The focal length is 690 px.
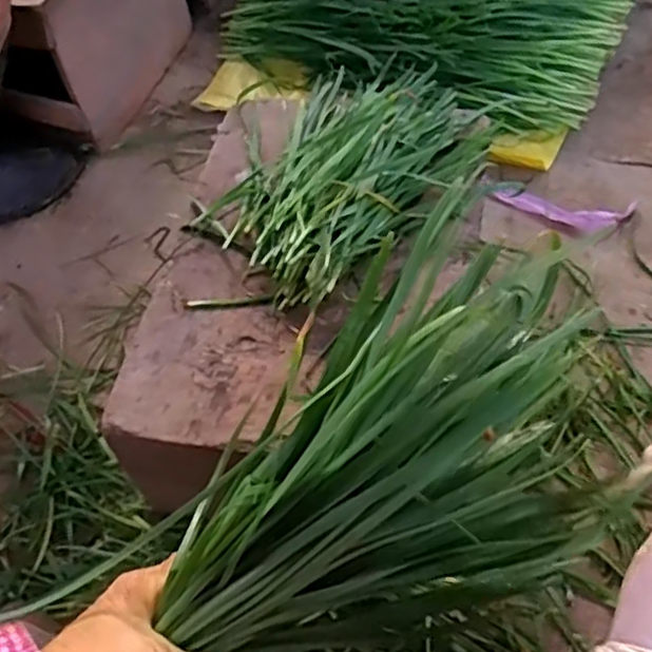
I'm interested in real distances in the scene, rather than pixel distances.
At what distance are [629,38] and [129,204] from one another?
2.797 ft

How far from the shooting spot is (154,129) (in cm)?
109.9

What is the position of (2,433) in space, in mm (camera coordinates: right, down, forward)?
(-375, 124, 799)

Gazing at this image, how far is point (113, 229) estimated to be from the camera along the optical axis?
984 mm

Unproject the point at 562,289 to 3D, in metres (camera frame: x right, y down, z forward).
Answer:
(0.291, -0.045, 0.846)

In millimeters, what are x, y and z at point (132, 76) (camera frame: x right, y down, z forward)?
(-309, -398, 1100)

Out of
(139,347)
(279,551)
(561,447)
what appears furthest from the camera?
(561,447)

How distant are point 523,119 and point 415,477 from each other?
818mm

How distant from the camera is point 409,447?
0.319m

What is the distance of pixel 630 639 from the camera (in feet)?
0.961

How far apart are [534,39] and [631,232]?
34.4 centimetres

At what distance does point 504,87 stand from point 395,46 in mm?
180

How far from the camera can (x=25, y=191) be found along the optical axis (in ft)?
3.271

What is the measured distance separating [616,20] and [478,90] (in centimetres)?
23.5

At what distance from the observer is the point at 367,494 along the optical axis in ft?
1.051

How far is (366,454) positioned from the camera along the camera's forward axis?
32.2cm

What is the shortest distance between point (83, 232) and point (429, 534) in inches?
30.92

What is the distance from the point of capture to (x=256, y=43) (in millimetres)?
1172

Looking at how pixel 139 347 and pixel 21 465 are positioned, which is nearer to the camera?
pixel 139 347

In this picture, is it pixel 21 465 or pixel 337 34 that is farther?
pixel 337 34

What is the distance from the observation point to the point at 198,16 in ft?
4.182

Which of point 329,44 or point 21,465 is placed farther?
point 329,44

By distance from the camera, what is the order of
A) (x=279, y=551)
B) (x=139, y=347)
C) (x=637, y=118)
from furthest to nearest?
(x=637, y=118), (x=139, y=347), (x=279, y=551)
